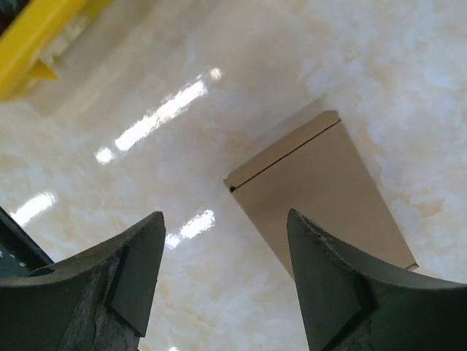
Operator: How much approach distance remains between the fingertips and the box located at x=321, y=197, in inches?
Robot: Roughly 1.2 inches ahead of the tips.
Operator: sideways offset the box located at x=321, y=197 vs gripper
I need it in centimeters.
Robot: It's 6.1 centimeters to the right.
